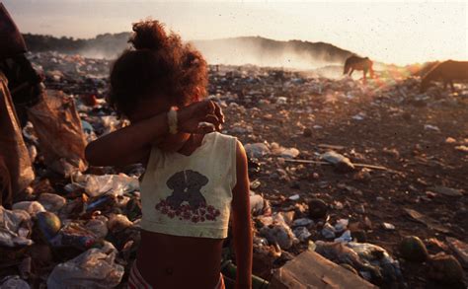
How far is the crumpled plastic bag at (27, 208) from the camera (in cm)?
252.1
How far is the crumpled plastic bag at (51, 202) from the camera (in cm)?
277.3
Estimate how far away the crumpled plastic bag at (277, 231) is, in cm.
259.0
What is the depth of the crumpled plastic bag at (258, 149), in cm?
461.3
